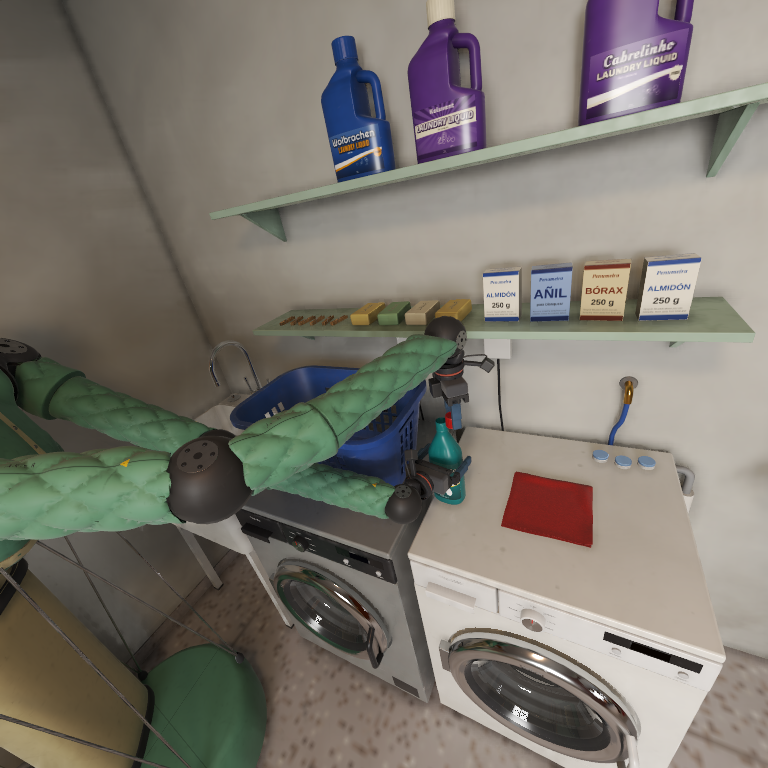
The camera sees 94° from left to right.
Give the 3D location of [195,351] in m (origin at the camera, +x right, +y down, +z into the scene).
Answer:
(-0.909, -0.157, 1.710)

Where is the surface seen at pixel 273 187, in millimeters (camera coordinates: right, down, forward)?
(-369, -657, 1185)

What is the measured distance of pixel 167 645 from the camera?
1.638m

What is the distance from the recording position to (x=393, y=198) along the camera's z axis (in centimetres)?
102.9

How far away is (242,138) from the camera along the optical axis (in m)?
1.148

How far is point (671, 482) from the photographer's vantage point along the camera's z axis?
929mm

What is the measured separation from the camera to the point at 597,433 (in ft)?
3.623

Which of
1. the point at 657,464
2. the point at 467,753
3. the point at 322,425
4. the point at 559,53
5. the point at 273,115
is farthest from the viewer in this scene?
the point at 467,753

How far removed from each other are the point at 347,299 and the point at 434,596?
95.4cm

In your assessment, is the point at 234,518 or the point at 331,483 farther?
the point at 234,518

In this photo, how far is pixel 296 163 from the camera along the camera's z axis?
1.108 meters

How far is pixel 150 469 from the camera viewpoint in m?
0.440

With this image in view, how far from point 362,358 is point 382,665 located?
1.125 metres

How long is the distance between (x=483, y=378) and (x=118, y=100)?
1653 millimetres

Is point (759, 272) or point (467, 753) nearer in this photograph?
point (759, 272)

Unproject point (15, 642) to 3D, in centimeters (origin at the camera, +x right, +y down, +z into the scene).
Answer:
(-87.7, 61.5, 84.4)

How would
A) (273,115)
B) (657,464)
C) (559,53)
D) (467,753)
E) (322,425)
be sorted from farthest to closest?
(467,753) > (273,115) > (657,464) > (559,53) > (322,425)

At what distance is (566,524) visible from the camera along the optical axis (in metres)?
0.873

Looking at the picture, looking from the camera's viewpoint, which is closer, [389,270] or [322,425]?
[322,425]

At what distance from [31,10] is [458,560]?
6.878 feet

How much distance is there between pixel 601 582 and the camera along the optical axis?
0.743m

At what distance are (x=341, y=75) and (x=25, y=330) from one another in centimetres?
126.8

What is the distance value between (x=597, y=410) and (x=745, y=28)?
833 mm
